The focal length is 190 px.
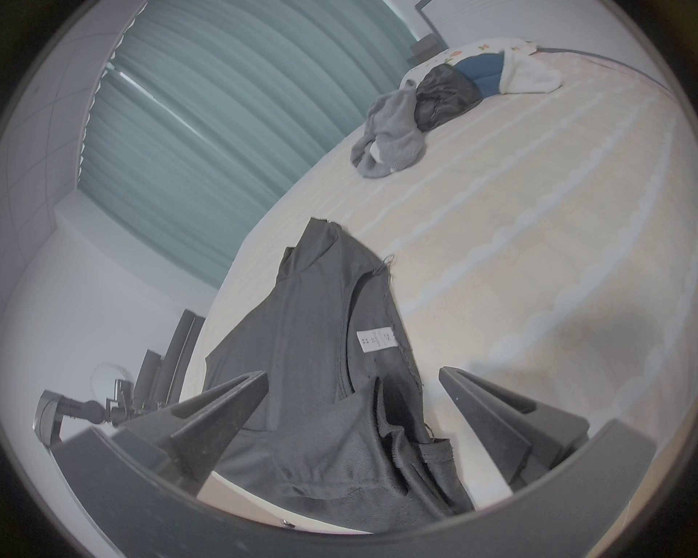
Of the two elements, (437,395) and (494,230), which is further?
(494,230)

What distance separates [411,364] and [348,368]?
0.06 m

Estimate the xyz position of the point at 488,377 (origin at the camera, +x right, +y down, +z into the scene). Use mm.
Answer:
(93, 65, 98)

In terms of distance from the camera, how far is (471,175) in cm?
19.2

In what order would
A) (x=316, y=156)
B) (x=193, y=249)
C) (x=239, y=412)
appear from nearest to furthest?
(x=239, y=412)
(x=316, y=156)
(x=193, y=249)

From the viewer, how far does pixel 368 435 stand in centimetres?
10.3

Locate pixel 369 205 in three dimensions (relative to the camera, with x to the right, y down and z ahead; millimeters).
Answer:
(35, -127, 313)

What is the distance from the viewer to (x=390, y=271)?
20.6 cm

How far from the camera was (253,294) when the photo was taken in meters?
0.50

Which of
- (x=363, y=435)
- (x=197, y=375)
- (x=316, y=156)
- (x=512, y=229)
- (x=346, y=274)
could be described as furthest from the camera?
(x=316, y=156)

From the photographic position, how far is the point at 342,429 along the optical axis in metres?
0.12

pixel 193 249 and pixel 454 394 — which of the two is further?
pixel 193 249

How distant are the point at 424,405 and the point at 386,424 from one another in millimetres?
33

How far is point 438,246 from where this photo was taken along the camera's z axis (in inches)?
7.06

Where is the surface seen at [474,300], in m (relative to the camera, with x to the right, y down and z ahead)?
(0.099, 0.017, 0.132)

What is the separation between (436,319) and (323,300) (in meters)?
0.15

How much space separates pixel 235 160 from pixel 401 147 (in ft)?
5.54

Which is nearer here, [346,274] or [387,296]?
[387,296]

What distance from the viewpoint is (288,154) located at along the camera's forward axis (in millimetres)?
1337

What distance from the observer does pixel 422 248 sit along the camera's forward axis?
0.634ft

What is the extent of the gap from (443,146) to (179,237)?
260.1cm

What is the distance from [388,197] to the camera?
0.28 metres

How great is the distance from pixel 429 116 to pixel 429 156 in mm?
152
